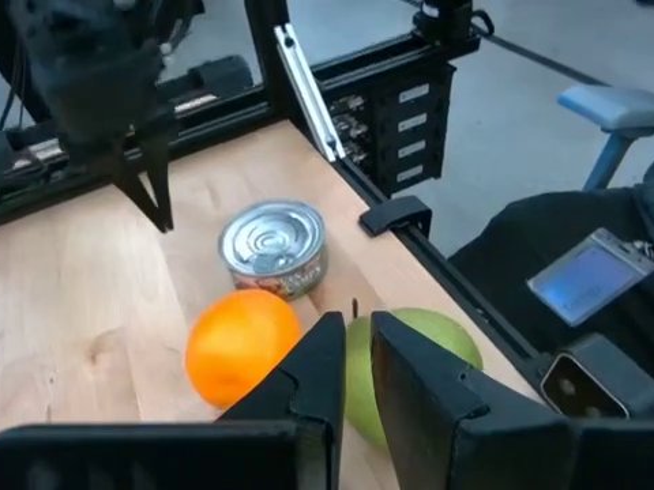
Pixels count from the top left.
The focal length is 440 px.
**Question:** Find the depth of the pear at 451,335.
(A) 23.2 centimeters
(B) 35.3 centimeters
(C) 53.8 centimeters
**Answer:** (A) 23.2 centimeters

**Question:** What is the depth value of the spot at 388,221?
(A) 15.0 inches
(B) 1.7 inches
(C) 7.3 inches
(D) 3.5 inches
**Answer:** (A) 15.0 inches

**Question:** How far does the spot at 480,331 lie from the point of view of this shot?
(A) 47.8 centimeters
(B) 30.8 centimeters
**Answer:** (B) 30.8 centimeters

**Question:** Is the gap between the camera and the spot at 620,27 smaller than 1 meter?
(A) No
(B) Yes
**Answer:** (A) No

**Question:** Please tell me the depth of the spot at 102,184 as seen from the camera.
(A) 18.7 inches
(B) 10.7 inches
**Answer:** (A) 18.7 inches

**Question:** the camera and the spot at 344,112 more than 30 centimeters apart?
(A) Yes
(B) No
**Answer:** (A) Yes

